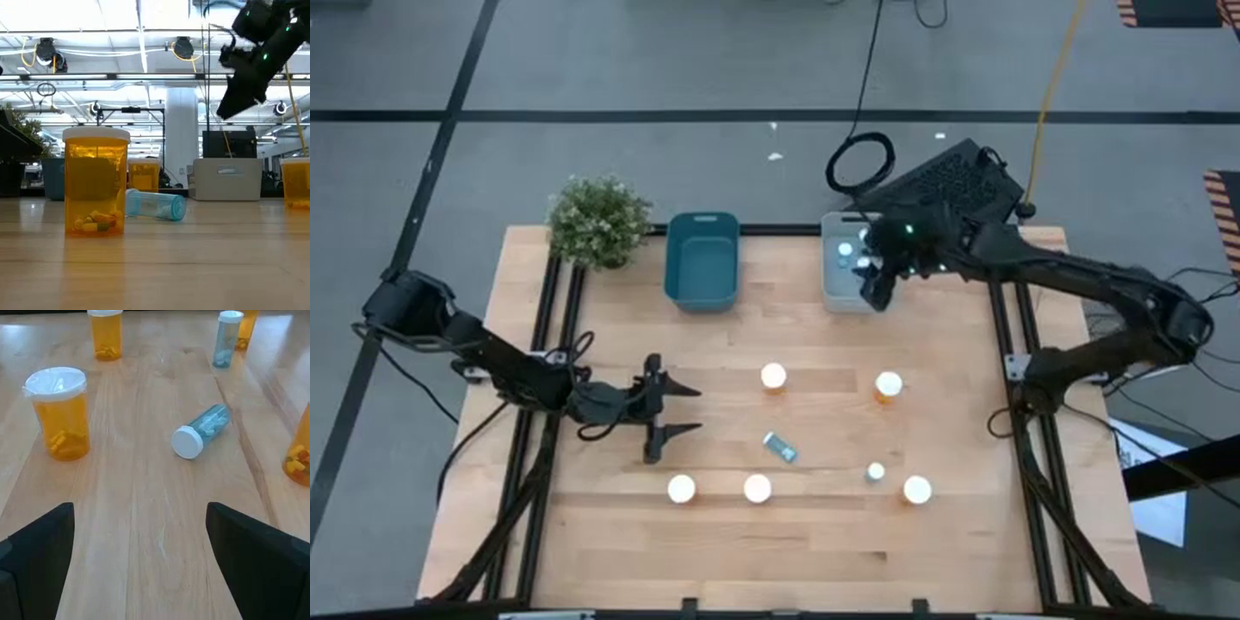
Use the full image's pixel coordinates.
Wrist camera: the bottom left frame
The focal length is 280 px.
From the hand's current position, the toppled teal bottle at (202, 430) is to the right.
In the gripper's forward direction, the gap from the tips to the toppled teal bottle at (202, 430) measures 13.2cm.
